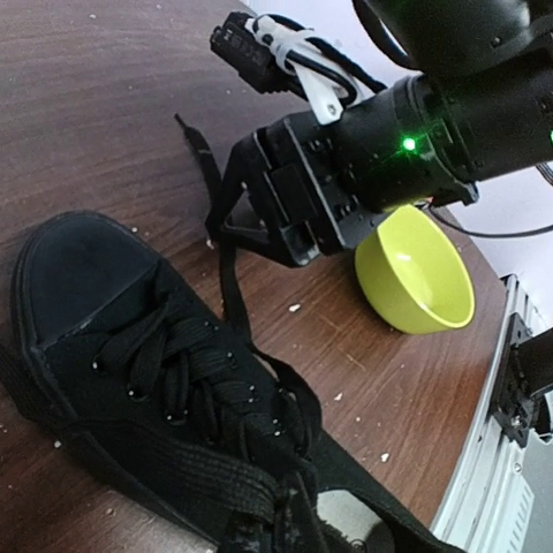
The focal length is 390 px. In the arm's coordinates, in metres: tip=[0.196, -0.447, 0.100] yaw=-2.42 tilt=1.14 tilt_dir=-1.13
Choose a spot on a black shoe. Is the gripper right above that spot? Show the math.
Black shoe: pixel (163, 400)
Going straight down, the gripper lands at: (200, 501)
Error right in the picture ≈ -0.021 m
Error up in the picture ≈ 0.035 m
Picture right, in the arm's axes = (cos(yaw), sin(yaw)) = (cos(-2.42), sin(-2.42)) = (-0.751, -0.661)
Picture up, in the arm's axes = (-sin(yaw), cos(yaw)) = (0.661, -0.751)
Move = error right · picture right + error up · picture up = -0.021 · (-0.751, -0.661) + 0.035 · (0.661, -0.751) = (0.039, -0.012) m
Goal = tip + move = (0.196, -0.447) + (0.039, -0.012) = (0.235, -0.459) m
Length of the move = √(0.039² + (-0.012)²) = 0.041 m
Lined up (within 0.02 m)? 0.041 ≥ 0.02, so no
